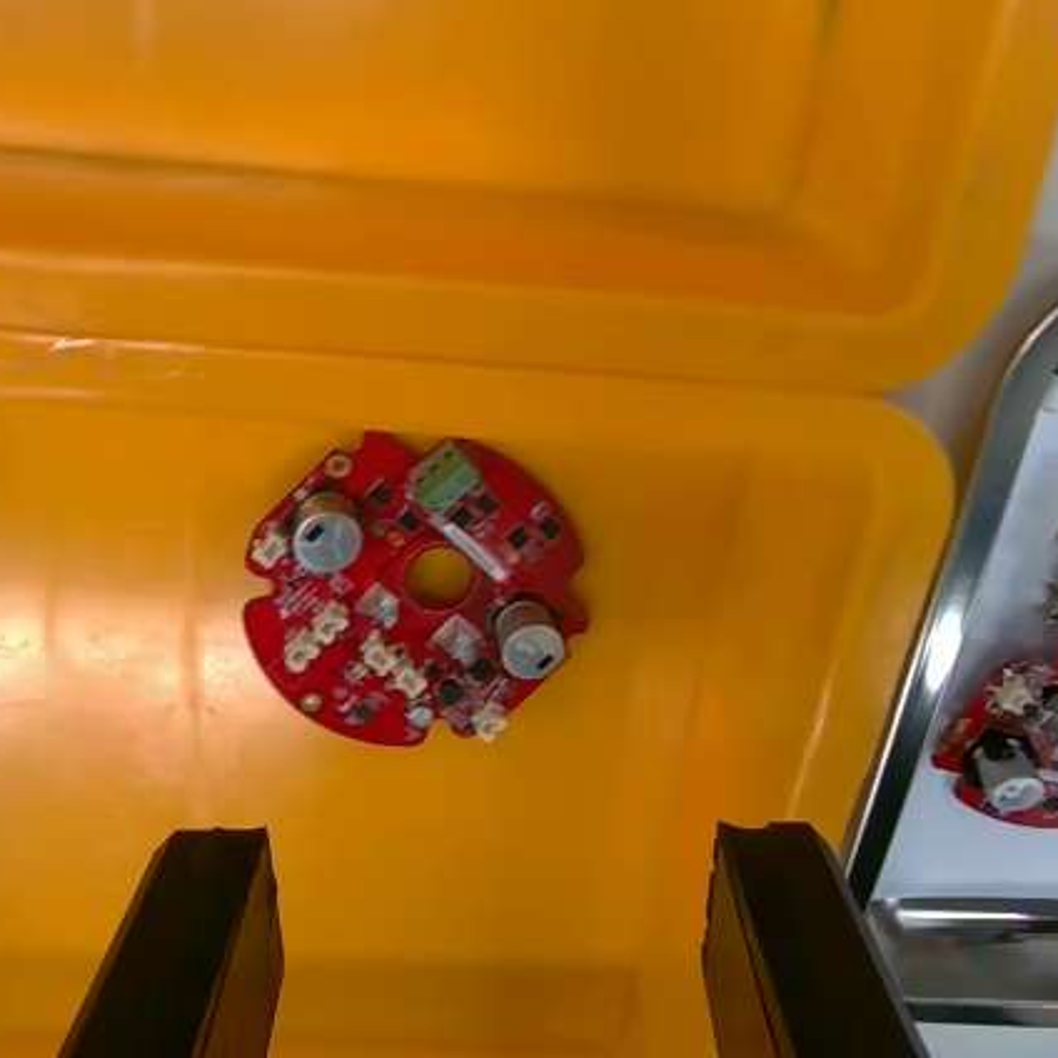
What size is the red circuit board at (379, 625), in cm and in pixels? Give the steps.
Real span ≈ 9.0 cm
Edges: (302, 712), (520, 469)
Apparent span = √((520 − 302)² + (712 − 469)²) = 326 px
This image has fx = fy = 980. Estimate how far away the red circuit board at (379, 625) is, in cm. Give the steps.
Depth = focal length × real span / apparent span = 980 × 9.0 / 326 = 27.1 cm
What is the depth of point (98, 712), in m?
0.285
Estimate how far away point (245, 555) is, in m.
0.254
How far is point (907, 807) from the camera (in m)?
0.315
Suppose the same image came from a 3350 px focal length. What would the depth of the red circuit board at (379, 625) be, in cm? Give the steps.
Depth = focal length × real span / apparent span = 3350 × 9.0 / 326 = 92.5 cm
